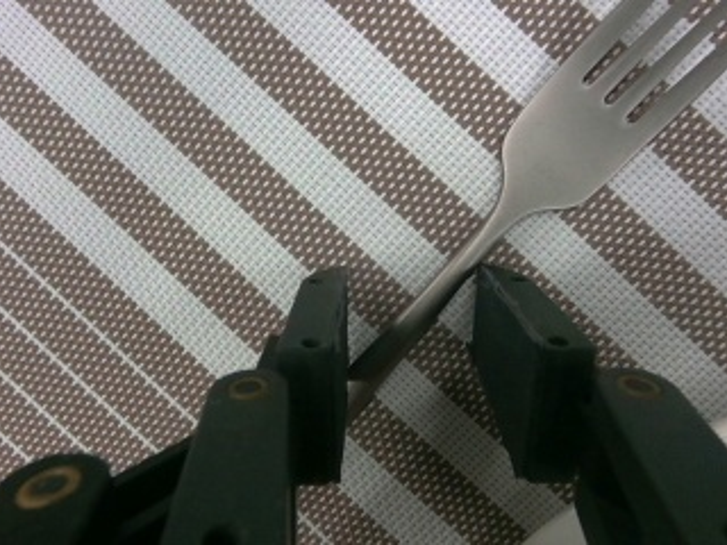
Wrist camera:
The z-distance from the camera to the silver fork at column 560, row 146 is 106 millimetres.
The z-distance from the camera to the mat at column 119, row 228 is 117 millimetres.
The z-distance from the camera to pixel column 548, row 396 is 69 millimetres.
